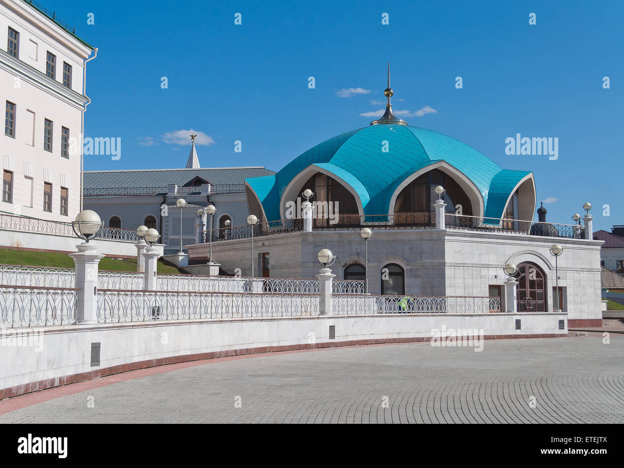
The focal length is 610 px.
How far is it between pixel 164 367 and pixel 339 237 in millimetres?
16754

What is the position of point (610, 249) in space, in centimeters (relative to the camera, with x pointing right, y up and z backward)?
(3634, -191, -7411)

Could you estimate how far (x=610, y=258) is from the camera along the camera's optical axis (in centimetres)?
7417

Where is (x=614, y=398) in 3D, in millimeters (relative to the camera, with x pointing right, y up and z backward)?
(4859, -2630, -9748)

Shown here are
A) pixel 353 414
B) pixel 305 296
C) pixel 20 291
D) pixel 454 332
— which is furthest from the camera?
pixel 454 332

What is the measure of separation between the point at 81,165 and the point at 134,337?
25664mm

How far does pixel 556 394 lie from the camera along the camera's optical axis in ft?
33.1

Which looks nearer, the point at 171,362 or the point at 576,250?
the point at 171,362

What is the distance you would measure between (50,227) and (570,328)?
26472mm

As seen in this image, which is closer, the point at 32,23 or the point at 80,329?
the point at 80,329

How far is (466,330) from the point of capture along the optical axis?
24.5m

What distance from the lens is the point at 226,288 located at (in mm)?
25126

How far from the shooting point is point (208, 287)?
975 inches

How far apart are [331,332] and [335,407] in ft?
38.0

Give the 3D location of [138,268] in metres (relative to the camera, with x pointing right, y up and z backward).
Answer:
(-7.04, -1.39, -24.61)

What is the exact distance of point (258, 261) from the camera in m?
33.5

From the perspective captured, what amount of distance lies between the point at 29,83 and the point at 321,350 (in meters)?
22.9

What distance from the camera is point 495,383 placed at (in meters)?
11.4

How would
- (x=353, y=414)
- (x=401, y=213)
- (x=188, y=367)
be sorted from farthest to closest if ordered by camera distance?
(x=401, y=213) > (x=188, y=367) > (x=353, y=414)

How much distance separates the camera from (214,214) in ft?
180

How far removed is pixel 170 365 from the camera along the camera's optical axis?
14501 mm

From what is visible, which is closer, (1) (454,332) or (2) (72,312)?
(2) (72,312)

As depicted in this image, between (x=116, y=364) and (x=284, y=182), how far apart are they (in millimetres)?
25145
